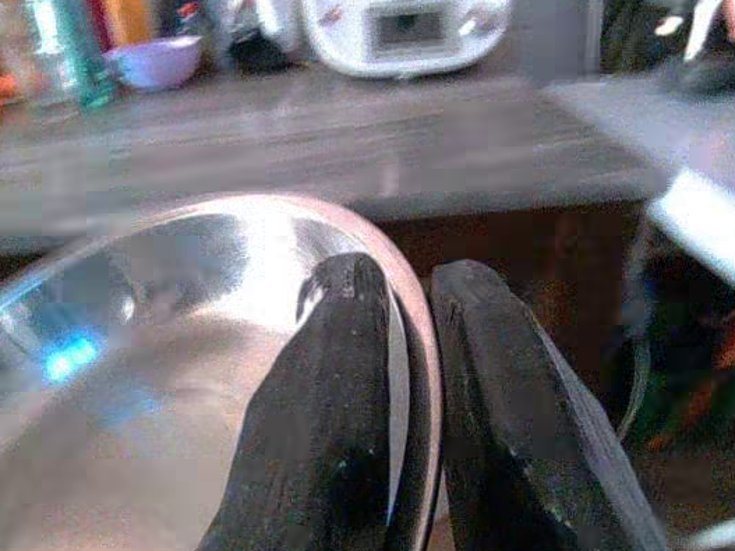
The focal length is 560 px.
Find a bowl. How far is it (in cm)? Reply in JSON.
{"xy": [161, 63], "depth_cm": 81.3}
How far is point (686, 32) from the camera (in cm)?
70.0
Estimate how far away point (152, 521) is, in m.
0.139
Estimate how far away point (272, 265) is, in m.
0.169
